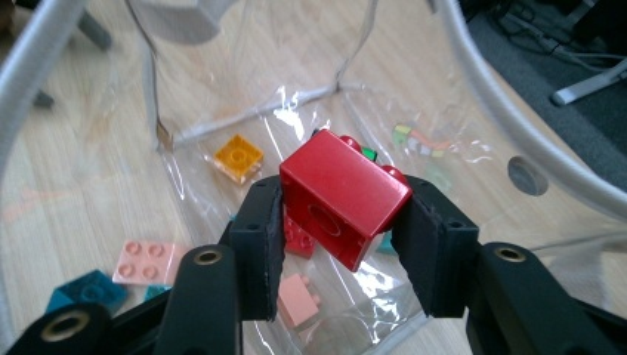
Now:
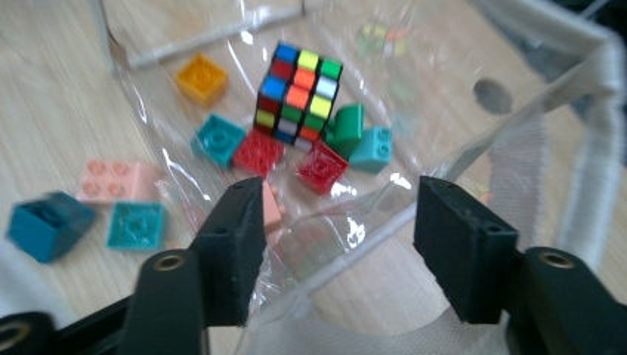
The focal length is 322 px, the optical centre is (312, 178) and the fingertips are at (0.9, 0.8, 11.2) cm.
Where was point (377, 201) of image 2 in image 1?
[408, 292]
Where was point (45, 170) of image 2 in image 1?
[86, 247]
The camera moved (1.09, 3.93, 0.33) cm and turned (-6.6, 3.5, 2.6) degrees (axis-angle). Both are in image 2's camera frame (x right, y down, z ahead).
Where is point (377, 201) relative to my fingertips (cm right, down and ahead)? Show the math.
Same point in image 1: (408, 292)
Lens distortion: small
Without the rotation = (408, 292) rotated by (6.6, -3.5, -2.6) degrees = (388, 246)
Shift in y = 246 - 201 = 45 px
Pixels from centre = 246 - 178 = 68 px
Depth = (focal length * move down - pixels from centre * move ahead) / shift = (322 * 3.93 - 68 * 0.33) / 45 = (1265.46 - 22.44) / 45 = 1243.02 / 45 = 27.6 cm
Right of the camera = (x - centre x) * depth / focal length = (377 - 312) * 27.6 / 322 = 5.6 cm
Down from the camera = (y - centre y) * depth / focal length = (201 - 178) * 27.6 / 322 = 2.0 cm
Offset = (right, down, depth) - fingertips = (5.6, 2.0, 27.6) - (0.9, 0.8, 11.2) = (4.7, 1.2, 16.4) cm
If I closed now, would that point be between the fingertips? no
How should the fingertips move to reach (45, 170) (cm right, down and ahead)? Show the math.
Same point in image 1: (86, 247)
Lens distortion: small
Without the rotation = (86, 247) rotated by (6.6, -3.5, -2.6) degrees = (63, 222)
Shift in y = 222 - 170 = 52 px
Pixels from centre = 222 - 178 = 44 px
Depth = (focal length * move down - pixels from centre * move ahead) / shift = (322 * 3.93 - 44 * 0.33) / 52 = (1265.46 - 14.52) / 52 = 1250.94 / 52 = 24.1 cm
Right of the camera ≈ -20.2 cm
Down from the camera ≈ -0.6 cm
Offset = (right, down, depth) - fingertips = (-20.2, -0.6, 24.1) - (0.9, 0.8, 11.2) = (-21.1, -1.4, 12.9) cm
If I closed now, would that point be between the fingertips? no
